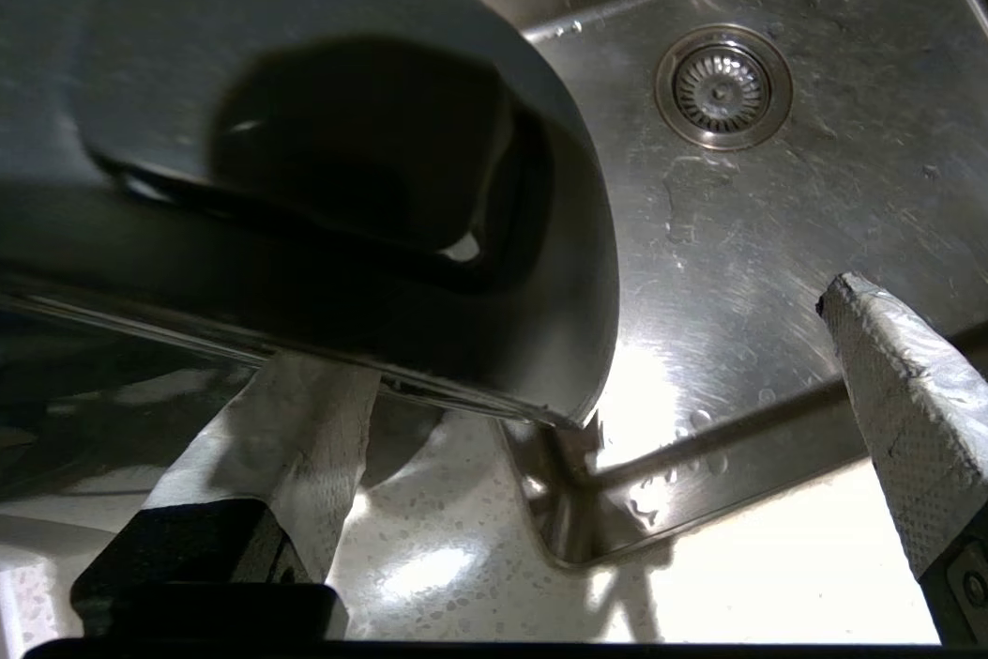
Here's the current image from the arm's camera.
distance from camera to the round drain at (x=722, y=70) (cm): 54
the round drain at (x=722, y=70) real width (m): 0.12
